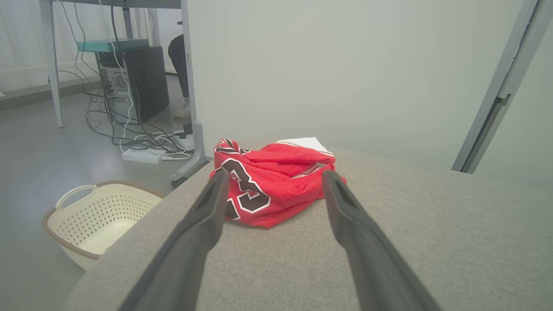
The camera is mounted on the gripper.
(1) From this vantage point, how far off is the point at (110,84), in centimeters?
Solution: 134.9 centimeters
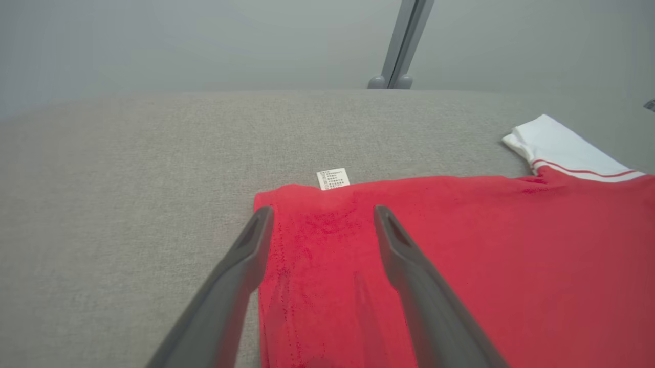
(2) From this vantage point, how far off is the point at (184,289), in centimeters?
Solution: 15.0 centimeters
